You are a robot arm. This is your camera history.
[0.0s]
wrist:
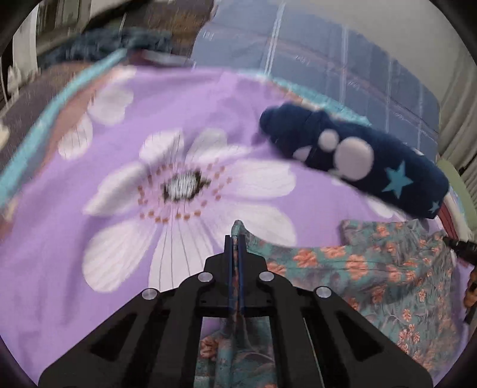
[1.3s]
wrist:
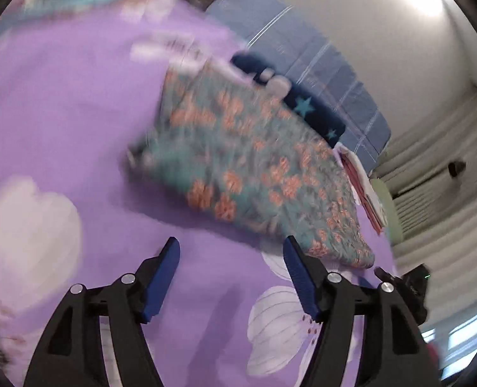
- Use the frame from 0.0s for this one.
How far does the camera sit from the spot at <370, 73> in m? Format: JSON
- {"result_m": 0.528}
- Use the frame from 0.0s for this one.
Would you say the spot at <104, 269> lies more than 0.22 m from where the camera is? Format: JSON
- {"result": false}
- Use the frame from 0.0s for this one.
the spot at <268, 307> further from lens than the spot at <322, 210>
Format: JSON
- {"result": false}
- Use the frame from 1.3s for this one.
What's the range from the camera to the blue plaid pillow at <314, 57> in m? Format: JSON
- {"result_m": 0.801}
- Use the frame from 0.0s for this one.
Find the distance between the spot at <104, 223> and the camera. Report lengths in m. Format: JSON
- {"result_m": 0.146}
